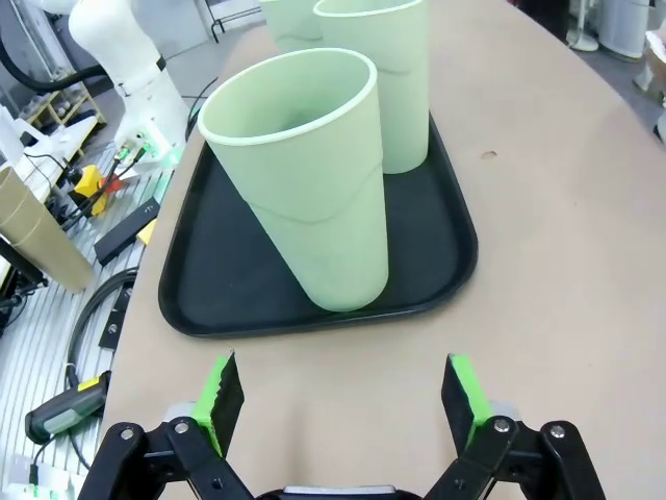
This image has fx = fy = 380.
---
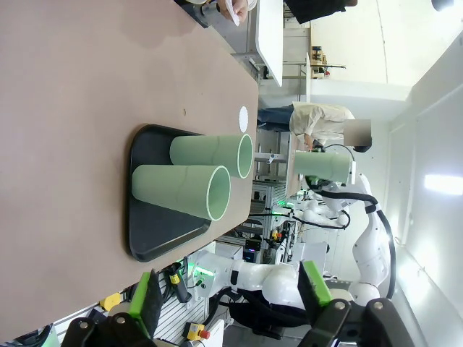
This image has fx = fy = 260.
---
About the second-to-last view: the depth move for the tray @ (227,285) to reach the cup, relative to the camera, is closer
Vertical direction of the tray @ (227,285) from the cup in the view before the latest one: down
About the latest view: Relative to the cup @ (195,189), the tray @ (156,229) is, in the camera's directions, 0.103m left, 0.091m down and 0.150m forward.
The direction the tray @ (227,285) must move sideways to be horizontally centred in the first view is right.
